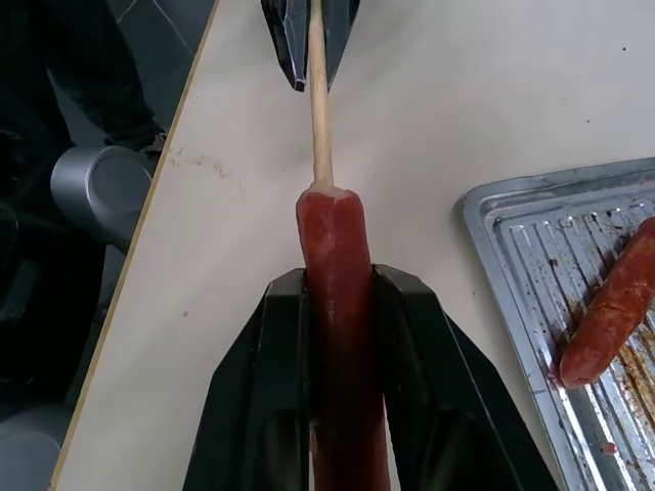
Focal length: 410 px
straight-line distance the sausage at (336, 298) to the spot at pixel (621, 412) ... 156 millimetres.
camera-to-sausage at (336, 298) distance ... 83 millimetres.
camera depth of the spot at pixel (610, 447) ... 159 millimetres.
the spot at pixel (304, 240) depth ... 92 millimetres.
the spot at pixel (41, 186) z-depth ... 322 millimetres.
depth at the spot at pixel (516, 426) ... 58 millimetres.
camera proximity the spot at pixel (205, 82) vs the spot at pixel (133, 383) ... The spot at pixel (133, 383).
